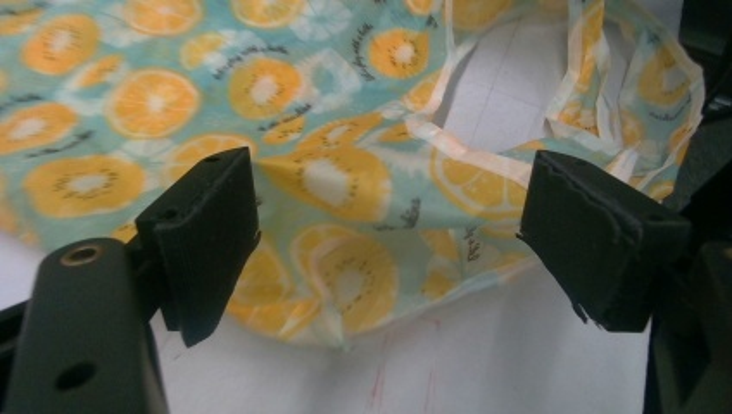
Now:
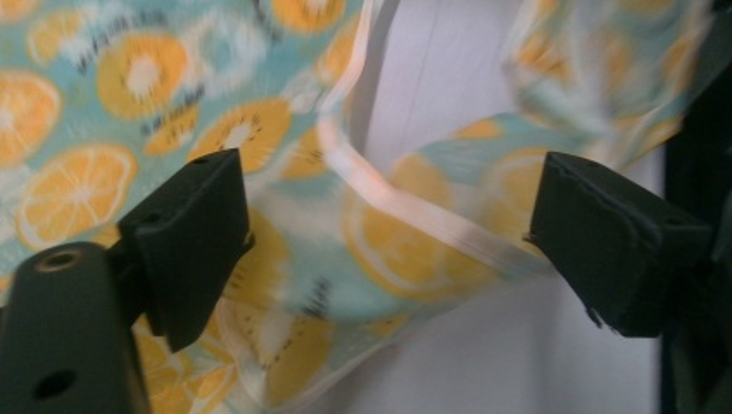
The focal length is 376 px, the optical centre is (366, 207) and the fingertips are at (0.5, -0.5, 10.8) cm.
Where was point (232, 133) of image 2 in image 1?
[333, 130]
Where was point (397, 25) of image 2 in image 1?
[464, 84]
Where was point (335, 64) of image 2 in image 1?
[418, 101]
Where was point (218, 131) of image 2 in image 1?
[321, 132]
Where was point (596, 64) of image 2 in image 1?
[619, 133]
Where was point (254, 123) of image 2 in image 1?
[351, 124]
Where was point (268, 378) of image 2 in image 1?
[342, 319]
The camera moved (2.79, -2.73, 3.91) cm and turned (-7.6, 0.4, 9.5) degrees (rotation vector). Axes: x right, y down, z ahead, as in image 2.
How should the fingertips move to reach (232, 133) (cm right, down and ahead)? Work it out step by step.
Match in image 1: (333, 130)
Lens distortion: small
Corrected for the turn = (333, 130) rotated by (7.6, -0.4, -9.5) degrees = (312, 84)
Parallax in x = 312 - 232 = 80 px
Pixels from centre = 312 - 366 = -54 px
Depth = (focal length * move right - pixels from centre * move ahead) / parallax = (376 * 2.79 - (-54) * 3.91) / 80 = (1049.04 - (-211.14)) / 80 = 1260.18 / 80 = 15.8 cm
Right of the camera = (x - centre x) * depth / focal length = (232 - 366) * 15.8 / 376 = -5.6 cm
Down from the camera = (y - centre y) * depth / focal length = (133 - 207) * 15.8 / 376 = -3.1 cm
From the fingertips = (right, down, depth) - fingertips = (-5.6, -3.1, 15.8) - (0.5, -0.5, 10.8) = (-6.1, -2.6, 5.0) cm
Between the fingers? no
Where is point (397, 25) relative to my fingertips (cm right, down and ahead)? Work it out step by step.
Match in image 1: (464, 84)
Lens distortion: small
Corrected for the turn = (464, 84) rotated by (7.6, -0.4, -9.5) degrees = (440, 11)
Parallax in x = 440 - 397 = 43 px
Pixels from centre = 440 - 366 = 74 px
Depth = (focal length * move right - pixels from centre * move ahead) / parallax = (376 * 2.79 - 74 * 3.91) / 43 = (1049.04 - 289.34) / 43 = 759.7 / 43 = 17.7 cm
Right of the camera = (x - centre x) * depth / focal length = (397 - 366) * 17.7 / 376 = 1.5 cm
Down from the camera = (y - centre y) * depth / focal length = (25 - 207) * 17.7 / 376 = -8.6 cm
From the fingertips = (right, down, depth) - fingertips = (1.5, -8.6, 17.7) - (0.5, -0.5, 10.8) = (1.0, -8.1, 6.9) cm
Between the fingers? no
